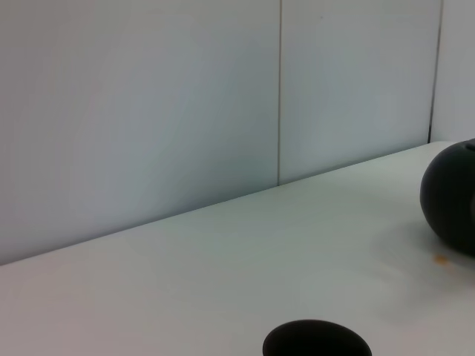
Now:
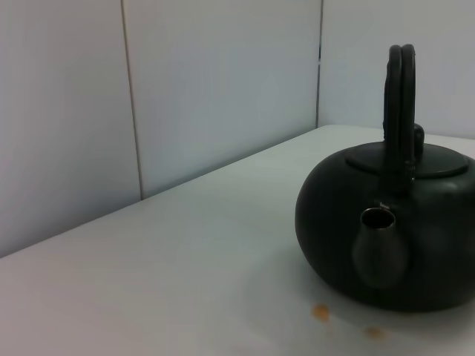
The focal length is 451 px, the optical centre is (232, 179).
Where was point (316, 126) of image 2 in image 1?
[428, 141]
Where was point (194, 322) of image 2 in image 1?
[339, 257]
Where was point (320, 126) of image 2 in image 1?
[432, 141]
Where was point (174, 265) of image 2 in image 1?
[316, 226]
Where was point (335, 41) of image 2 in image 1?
[451, 64]
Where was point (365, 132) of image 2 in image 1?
out of view
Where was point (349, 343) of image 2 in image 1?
[463, 278]
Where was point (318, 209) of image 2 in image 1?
[442, 180]
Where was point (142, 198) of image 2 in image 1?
[278, 184]
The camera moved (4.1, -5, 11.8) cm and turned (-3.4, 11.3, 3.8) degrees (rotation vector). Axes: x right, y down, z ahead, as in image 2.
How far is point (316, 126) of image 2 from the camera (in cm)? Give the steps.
Match in image 1: (428, 141)
Lens distortion: small
With the camera's turn undone = (428, 141) rotated by (3.4, -11.3, -3.8) degrees = (327, 108)
Disparity in y = 108 - 126 = -18 px
Pixels from centre = 108 - 179 = -71 px
Depth = (focal length * move down - pixels from centre * move ahead) / disparity = (451 * (-5) - (-71) * 11.8) / (-18) = (-2255 - (-837.8)) / (-18) = -1417.2 / (-18) = 78.7 cm
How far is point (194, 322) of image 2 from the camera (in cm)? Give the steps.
Match in image 1: (339, 257)
Lens distortion: small
With the camera's turn undone = (339, 257) rotated by (3.4, -11.3, -3.8) degrees = (252, 224)
Disparity in y = 224 - 322 = -98 px
Pixels from centre = 224 - 179 = 45 px
Depth = (focal length * move down - pixels from centre * move ahead) / disparity = (451 * (-5) - 45 * 11.8) / (-98) = (-2255 - 531) / (-98) = -2786 / (-98) = 28.4 cm
